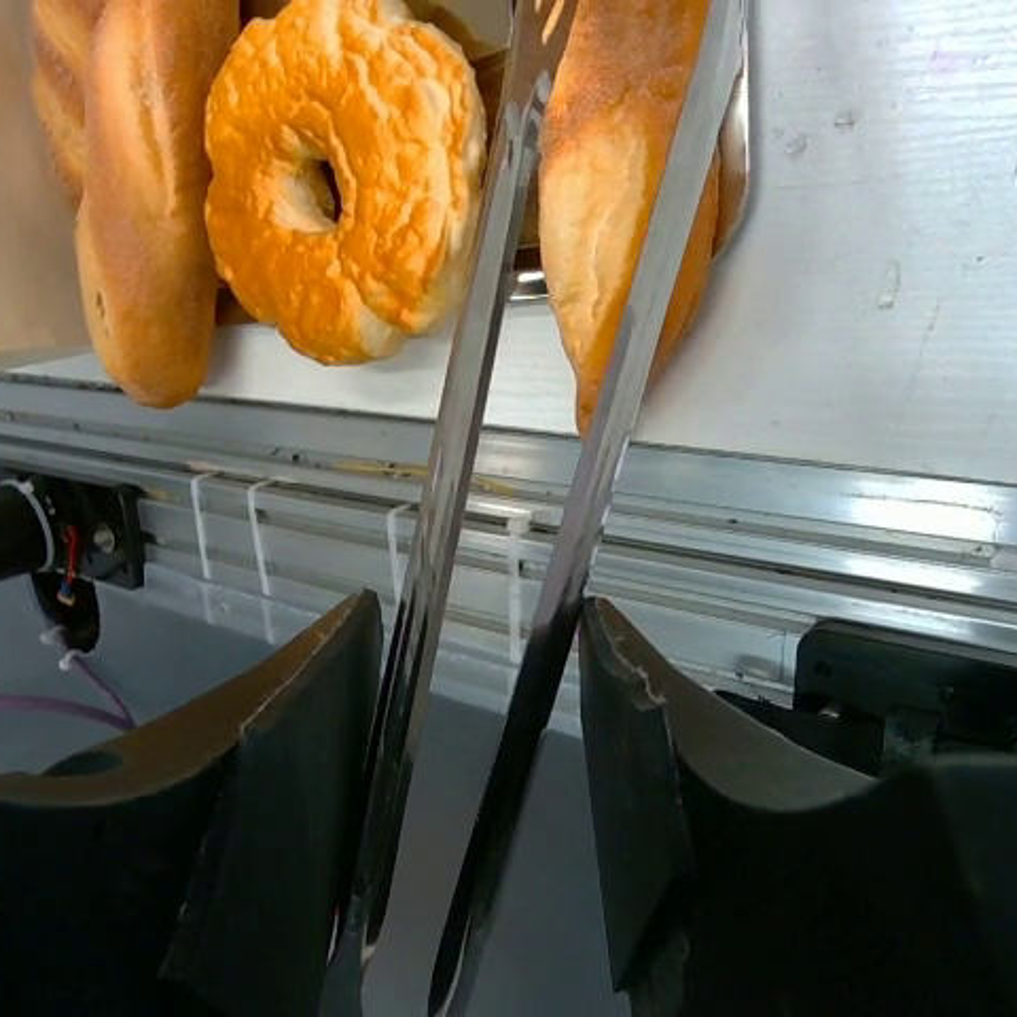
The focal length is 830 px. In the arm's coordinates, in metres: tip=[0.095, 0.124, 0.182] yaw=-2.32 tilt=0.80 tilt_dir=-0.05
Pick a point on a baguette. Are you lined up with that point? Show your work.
Baguette: at (623, 79)
Where the gripper would land if it went straight down: (478, 613)
Gap right in the picture ~ -0.040 m, ignoring height (the point only appears right of the landing spot because of the viewpoint)
Gap up in the picture ~ 0.110 m
Picture right, in the arm's axes = (cos(yaw), sin(yaw)) = (cos(-2.32), sin(-2.32)) = (-0.681, -0.732)
Picture up, in the arm's axes = (-sin(yaw), cos(yaw)) = (0.732, -0.681)
Move = gap right * picture right + gap up * picture up = -0.040 * (-0.681, -0.732) + 0.110 * (0.732, -0.681) = (0.108, -0.046) m
Goal = tip + move = (0.095, 0.124) + (0.108, -0.046) = (0.203, 0.078) m
Distance to move = sqrt(0.108**2 + (-0.046)**2) = 0.117 m
Lined up (within 0.02 m)? 0.117 >= 0.02, so no
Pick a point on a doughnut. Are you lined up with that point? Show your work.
Doughnut: at (350, 85)
Where the gripper would land if it went straight down: (478, 613)
Gap right in the picture ~ -0.153 m
Gap up in the picture ~ 0.121 m
Picture right, in the arm's axes = (cos(yaw), sin(yaw)) = (cos(-2.32), sin(-2.32)) = (-0.681, -0.732)
Picture up, in the arm's axes = (-sin(yaw), cos(yaw)) = (0.732, -0.681)
Move = gap right * picture right + gap up * picture up = -0.153 * (-0.681, -0.732) + 0.121 * (0.732, -0.681) = (0.193, 0.030) m
Goal = tip + move = (0.095, 0.124) + (0.193, 0.030) = (0.288, 0.154) m
Distance to move = sqrt(0.193**2 + 0.030**2) = 0.195 m
Lined up (within 0.02 m)? 0.195 >= 0.02, so no
